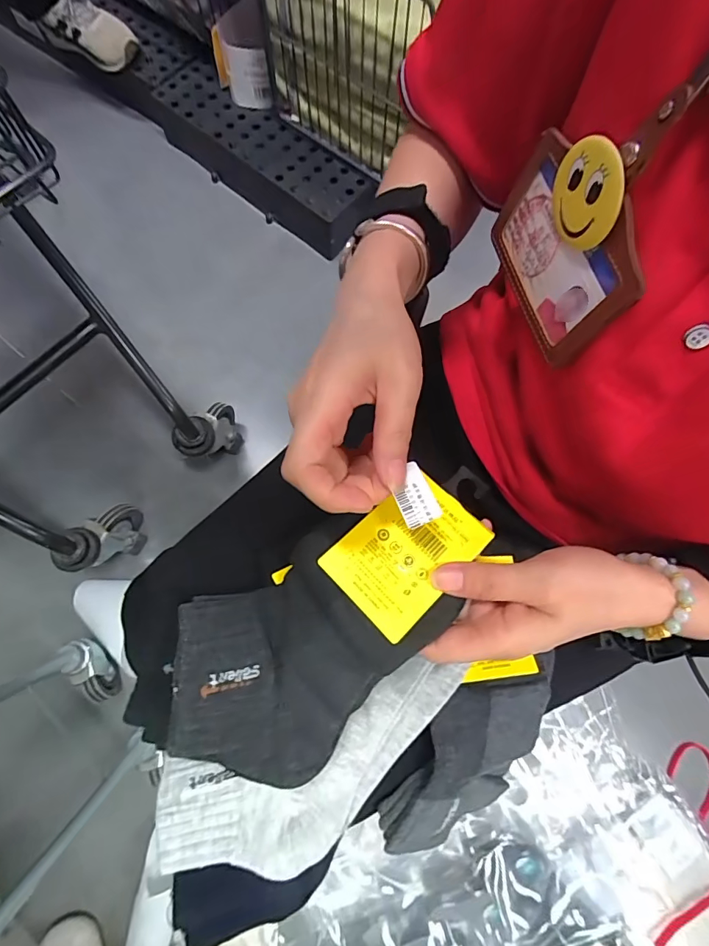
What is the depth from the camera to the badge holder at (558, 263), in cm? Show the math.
Edge pixels: (547, 131), (582, 351)
Physical size parallel to the image plane: about 11.3 cm
Apparent size = sqrt((582 - 547)^2 + (351 - 131)^2) = 223 px
Focal length: about 440 px
Distance from the camera = focal length * physical size / apparent size = 440 * 11.3 / 223 = 22.3 cm
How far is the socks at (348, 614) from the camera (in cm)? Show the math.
Edge pixels: (432, 481), (185, 758)
Physical size parallel to the image plane: about 20.7 cm
Apparent size = sqrt((432 - 185)^2 + (758 - 481)^2) = 371 px
Distance from the camera = focal length * physical size / apparent size = 440 * 20.7 / 371 = 24.5 cm
